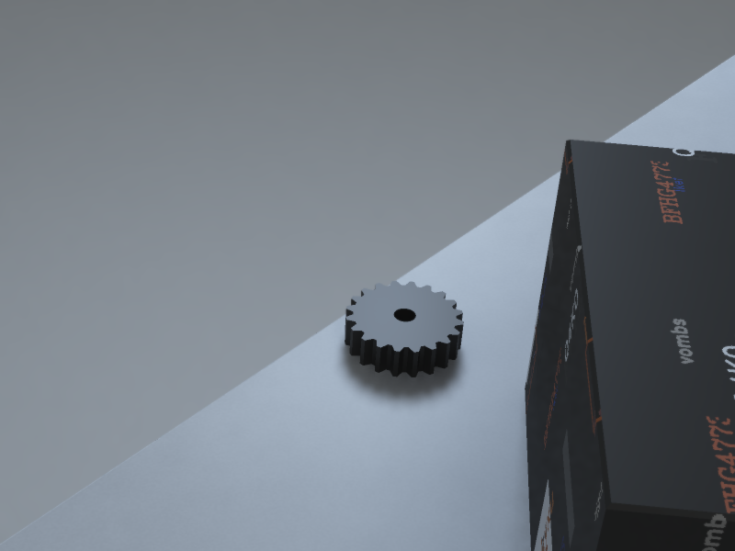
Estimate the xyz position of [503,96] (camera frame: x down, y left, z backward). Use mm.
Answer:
(-339, -257, -2360)

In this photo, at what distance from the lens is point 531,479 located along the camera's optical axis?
30.4 centimetres

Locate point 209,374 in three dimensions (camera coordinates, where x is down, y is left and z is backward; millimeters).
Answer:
(131, 209, -1646)

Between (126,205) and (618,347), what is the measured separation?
70.89 inches

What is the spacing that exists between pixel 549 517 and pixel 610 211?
0.07 meters

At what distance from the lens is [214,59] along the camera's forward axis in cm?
242.4

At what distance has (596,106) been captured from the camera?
2.35m

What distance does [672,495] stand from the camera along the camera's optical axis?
0.20 metres

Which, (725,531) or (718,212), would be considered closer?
(725,531)

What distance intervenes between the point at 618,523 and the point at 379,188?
1870 millimetres

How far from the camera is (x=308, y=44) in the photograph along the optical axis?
2.50m

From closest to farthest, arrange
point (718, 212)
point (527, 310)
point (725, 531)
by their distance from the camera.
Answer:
point (725, 531) < point (718, 212) < point (527, 310)

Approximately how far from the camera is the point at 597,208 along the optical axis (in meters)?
0.27

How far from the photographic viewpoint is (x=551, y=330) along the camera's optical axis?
291mm

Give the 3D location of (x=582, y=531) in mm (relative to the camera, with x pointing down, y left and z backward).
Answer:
(45, -38, -219)

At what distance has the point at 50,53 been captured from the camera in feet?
7.89

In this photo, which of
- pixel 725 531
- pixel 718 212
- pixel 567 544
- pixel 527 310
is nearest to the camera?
pixel 725 531

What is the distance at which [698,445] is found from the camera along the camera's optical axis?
209 mm

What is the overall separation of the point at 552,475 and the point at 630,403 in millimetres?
53

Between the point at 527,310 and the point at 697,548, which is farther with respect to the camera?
the point at 527,310

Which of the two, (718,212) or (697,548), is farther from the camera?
(718,212)

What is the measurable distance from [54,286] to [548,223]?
146.5 centimetres
